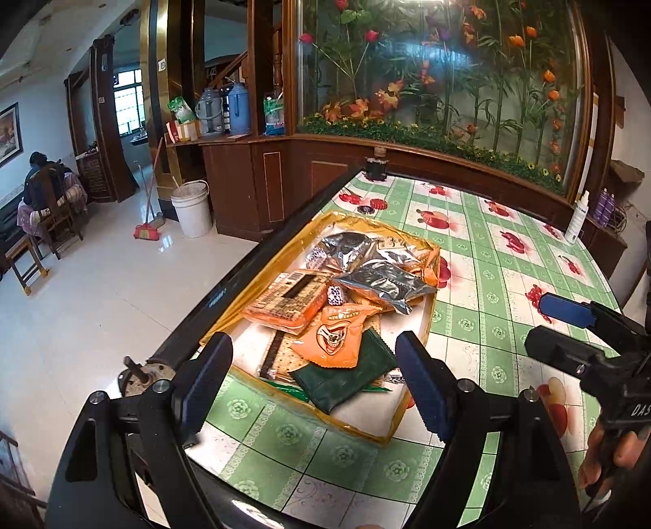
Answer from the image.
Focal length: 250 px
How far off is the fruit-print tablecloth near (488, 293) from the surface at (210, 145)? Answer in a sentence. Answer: My estimate is 1.673 metres.
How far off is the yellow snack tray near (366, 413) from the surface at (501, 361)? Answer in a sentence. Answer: My estimate is 0.179 metres.
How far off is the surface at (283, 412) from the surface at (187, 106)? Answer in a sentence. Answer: My estimate is 2.030 metres.
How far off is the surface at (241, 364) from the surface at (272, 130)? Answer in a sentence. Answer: My estimate is 1.495 metres.
